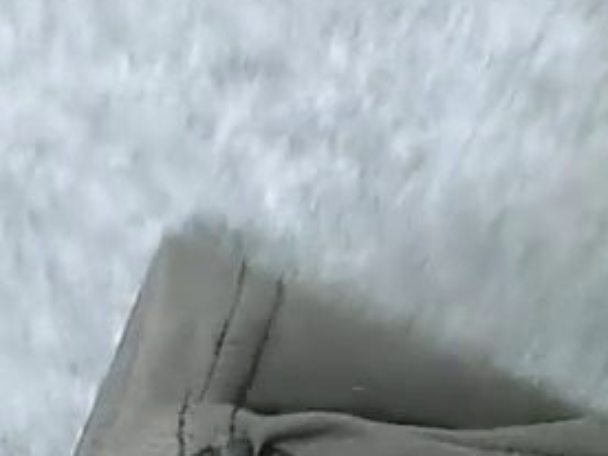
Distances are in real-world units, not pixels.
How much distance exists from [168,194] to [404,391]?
0.05 m

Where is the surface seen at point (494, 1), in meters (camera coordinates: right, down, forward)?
(0.029, -0.034, 0.156)

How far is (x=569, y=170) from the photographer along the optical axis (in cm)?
16.0

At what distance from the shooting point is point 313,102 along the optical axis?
0.16m

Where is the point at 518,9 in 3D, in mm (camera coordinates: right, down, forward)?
(33, -33, 157)

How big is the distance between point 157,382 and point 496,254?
5.8 centimetres

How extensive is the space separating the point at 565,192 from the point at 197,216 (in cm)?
5.8

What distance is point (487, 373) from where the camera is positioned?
0.16 metres

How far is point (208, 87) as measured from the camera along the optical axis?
0.16 m

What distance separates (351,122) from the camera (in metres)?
0.16

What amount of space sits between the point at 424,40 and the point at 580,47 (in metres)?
0.02

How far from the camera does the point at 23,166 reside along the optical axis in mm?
156

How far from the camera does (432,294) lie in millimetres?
162

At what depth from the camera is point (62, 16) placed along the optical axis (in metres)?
0.15

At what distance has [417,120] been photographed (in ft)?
0.52

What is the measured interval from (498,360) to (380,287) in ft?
0.08

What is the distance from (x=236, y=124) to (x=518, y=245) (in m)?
0.05

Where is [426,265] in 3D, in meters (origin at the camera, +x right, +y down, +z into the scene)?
(0.020, 0.006, 0.161)
